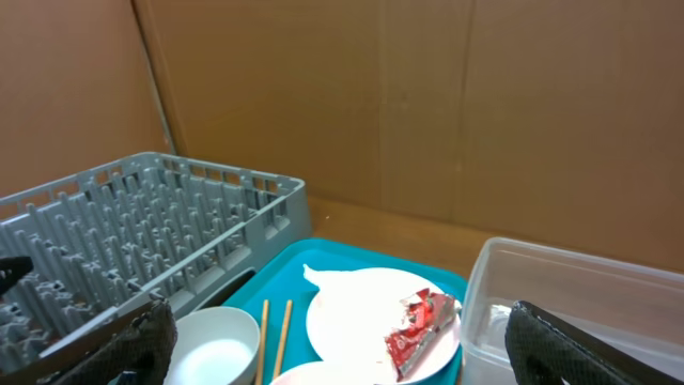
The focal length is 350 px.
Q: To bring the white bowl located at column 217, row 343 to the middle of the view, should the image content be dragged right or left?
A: right
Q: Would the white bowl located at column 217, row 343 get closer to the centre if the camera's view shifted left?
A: yes
